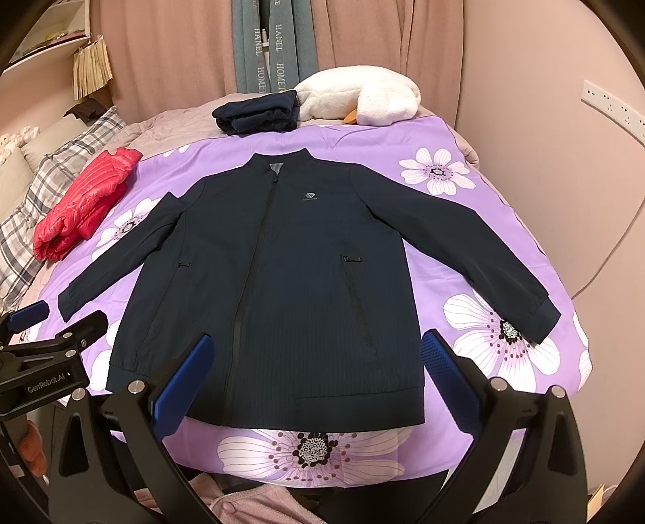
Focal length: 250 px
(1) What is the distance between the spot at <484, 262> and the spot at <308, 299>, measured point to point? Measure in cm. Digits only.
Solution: 30.1
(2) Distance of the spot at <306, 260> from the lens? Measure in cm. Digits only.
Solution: 39.3
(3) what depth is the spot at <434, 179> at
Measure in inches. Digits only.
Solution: 23.6
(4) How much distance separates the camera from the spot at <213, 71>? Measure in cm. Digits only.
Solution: 103.9
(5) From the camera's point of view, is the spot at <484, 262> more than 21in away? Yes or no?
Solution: No
